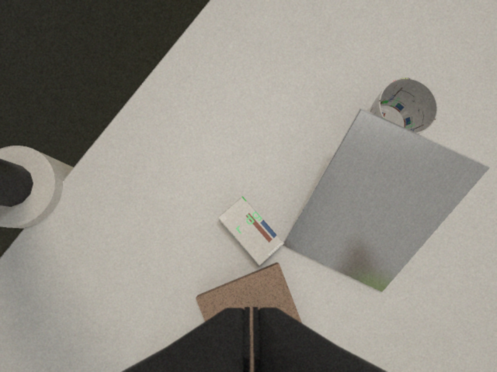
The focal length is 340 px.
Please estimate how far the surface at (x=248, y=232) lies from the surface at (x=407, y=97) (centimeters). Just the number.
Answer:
24.1
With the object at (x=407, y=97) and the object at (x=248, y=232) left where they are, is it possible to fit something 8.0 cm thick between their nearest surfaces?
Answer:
Yes
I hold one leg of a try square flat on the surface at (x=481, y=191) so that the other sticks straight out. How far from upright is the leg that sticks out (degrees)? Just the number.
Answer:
0
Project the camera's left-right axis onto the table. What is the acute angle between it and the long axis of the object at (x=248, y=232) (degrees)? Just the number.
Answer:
49
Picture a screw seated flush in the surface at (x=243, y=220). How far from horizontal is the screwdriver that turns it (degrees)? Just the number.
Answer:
90
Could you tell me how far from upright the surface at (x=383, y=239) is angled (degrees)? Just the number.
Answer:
51
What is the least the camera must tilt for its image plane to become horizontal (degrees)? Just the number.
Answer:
10
